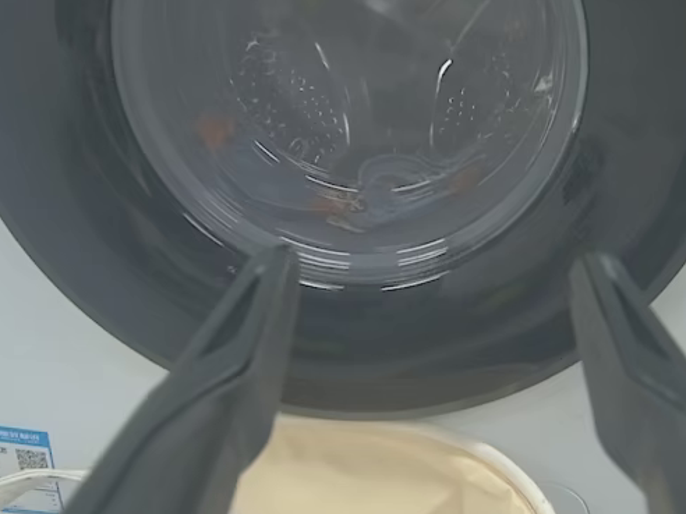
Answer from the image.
the spot at pixel x=345, y=17–the spot at pixel x=650, y=82 distance (cm): 19
the spot at pixel x=657, y=172 distance from lens (cm): 39
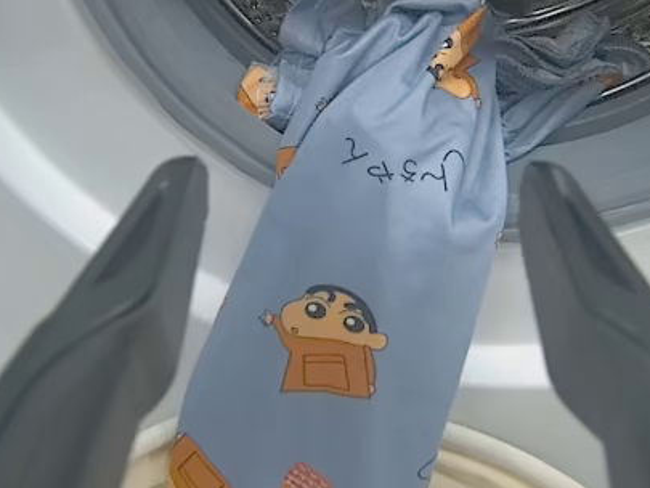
the spot at pixel x=373, y=140–the spot at pixel x=310, y=299 distance (cm): 7
the spot at pixel x=272, y=84 distance from lens (cm): 36
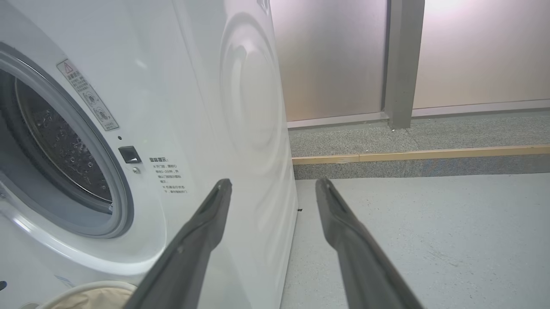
the spot at pixel x=230, y=89–the wooden strip at x=430, y=153 distance (cm): 86
the spot at pixel x=425, y=159 distance from lens (cm): 83
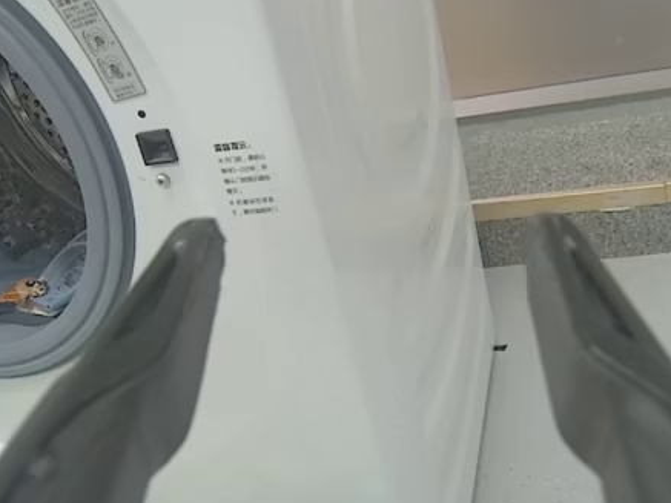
the spot at pixel x=427, y=49–the spot at pixel x=172, y=321 distance (cm): 69
the spot at pixel x=449, y=17 distance from lens (cm): 130
